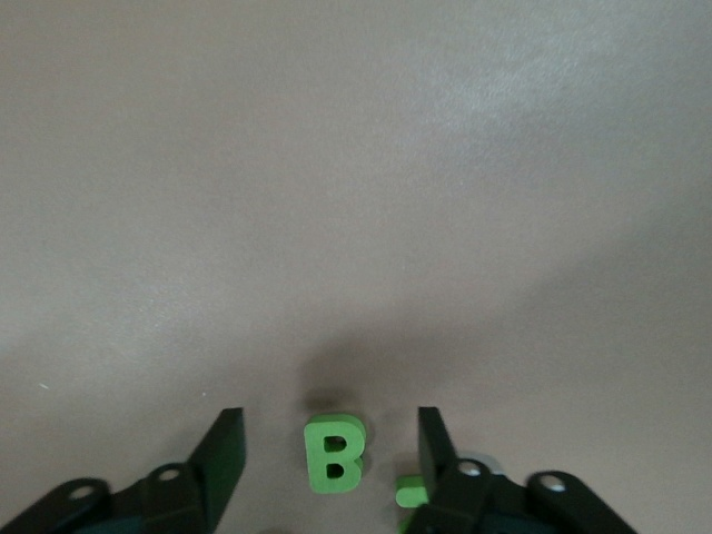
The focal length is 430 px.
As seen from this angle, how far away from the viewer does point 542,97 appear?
17.2 centimetres

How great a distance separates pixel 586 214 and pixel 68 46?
229mm

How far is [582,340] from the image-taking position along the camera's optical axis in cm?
17.8

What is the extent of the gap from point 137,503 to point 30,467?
0.448 feet

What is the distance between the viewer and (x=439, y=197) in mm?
177

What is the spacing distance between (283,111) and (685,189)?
0.166 meters

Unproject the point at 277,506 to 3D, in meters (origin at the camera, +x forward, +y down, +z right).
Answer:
(0.192, 0.107, -0.036)

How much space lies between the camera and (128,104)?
182 millimetres

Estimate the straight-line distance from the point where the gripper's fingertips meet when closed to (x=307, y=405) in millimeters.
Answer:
26

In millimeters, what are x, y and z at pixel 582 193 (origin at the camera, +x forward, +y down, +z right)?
(173, -31, 91)

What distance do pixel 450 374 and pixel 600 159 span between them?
0.107 meters

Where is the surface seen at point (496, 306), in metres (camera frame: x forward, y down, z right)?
(0.179, 0.016, 0.057)

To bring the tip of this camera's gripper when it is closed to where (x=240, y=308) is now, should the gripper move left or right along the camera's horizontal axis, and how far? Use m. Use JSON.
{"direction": "left", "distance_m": 0.040}

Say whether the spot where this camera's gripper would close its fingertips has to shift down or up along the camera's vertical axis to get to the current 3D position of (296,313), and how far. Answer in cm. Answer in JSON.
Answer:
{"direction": "up", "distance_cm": 4.1}

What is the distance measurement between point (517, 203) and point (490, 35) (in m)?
0.068

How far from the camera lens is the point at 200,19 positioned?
0.178 meters

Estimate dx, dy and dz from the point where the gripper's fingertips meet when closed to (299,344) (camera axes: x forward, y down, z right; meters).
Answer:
(0.022, -0.027, -0.014)

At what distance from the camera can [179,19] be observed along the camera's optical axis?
0.587 feet

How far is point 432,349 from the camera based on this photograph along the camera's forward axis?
0.182 metres

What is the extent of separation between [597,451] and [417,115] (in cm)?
16.0

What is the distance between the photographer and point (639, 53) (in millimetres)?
168

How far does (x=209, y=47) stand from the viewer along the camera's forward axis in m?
0.179

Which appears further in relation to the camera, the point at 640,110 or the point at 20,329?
the point at 20,329
